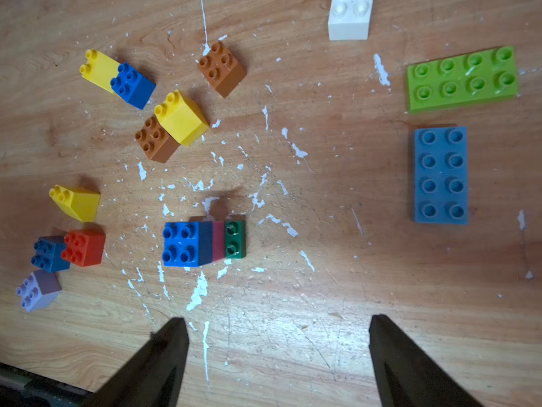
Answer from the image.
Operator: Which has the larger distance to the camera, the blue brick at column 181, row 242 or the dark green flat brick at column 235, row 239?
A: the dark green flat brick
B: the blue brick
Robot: A
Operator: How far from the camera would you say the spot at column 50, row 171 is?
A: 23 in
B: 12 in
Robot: B
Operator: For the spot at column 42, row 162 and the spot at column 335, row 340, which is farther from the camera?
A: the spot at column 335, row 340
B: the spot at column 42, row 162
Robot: B
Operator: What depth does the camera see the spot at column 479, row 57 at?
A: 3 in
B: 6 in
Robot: B
